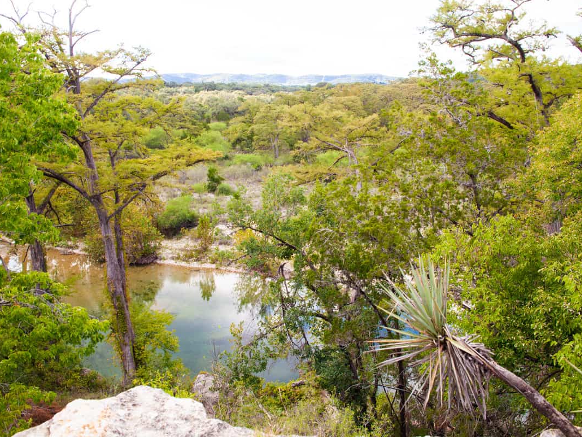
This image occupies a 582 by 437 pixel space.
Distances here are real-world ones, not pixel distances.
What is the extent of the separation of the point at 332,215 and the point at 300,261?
5.03 feet

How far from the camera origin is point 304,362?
37.4ft

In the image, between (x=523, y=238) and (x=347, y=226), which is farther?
(x=347, y=226)

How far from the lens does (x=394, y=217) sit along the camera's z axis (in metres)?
11.1

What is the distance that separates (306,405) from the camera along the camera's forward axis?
8428 millimetres

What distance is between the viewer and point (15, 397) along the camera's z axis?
640cm

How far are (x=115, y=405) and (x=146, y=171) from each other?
9.55 m

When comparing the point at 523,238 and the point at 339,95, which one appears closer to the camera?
the point at 523,238

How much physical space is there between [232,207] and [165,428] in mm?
6931

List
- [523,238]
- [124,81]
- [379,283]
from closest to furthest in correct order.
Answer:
[523,238]
[379,283]
[124,81]

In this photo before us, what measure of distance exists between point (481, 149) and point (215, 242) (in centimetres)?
2179

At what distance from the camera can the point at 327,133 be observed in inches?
1086

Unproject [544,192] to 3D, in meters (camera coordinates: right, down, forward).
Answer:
(5.22, -0.53, 8.33)

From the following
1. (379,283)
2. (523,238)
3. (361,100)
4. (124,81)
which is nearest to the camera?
(523,238)

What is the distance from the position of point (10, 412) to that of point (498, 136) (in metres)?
14.3

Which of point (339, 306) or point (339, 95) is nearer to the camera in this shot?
point (339, 306)

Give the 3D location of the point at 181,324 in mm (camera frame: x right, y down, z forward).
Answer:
(-5128, 4936, 19093)

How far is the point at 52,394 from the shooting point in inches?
264

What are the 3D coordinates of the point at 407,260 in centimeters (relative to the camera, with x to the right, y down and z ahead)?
(298, 108, 1040)

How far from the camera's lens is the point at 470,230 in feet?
34.1

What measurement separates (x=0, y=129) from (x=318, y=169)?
20.2 m

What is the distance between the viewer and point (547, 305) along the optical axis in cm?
568

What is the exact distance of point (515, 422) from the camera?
867 centimetres
